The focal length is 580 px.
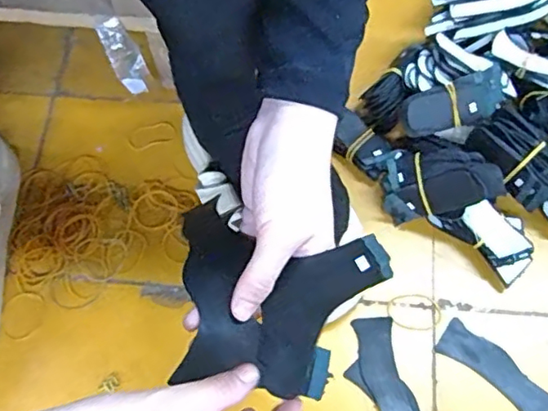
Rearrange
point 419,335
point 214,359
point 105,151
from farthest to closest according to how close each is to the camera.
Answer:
point 105,151, point 419,335, point 214,359

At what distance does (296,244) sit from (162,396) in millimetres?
108

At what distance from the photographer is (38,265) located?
53.3 cm

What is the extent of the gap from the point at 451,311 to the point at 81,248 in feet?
1.126

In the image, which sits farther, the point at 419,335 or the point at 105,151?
the point at 105,151

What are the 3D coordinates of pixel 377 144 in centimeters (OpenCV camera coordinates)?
(9.9, -5.6, 56.4)

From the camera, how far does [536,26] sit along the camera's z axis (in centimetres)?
60.2

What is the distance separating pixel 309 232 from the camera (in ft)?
1.059

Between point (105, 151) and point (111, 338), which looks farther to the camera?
point (105, 151)

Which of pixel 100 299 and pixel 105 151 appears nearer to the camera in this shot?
pixel 100 299

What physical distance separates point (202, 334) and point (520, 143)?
0.330 metres

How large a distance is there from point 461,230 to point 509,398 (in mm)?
150

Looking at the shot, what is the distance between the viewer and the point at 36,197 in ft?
1.871

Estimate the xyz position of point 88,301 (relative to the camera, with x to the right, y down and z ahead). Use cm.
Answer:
(-17.1, 9.0, 52.2)

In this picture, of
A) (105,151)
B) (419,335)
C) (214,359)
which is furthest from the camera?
(105,151)

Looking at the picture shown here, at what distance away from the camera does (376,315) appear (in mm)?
509

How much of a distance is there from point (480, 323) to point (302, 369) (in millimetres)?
246

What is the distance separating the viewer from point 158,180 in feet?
1.886

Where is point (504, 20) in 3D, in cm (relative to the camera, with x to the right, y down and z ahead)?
(21.1, -16.8, 55.6)

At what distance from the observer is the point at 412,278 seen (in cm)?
51.9

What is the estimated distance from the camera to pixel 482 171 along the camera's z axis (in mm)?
485

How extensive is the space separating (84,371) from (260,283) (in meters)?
0.260

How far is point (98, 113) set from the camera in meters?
0.618
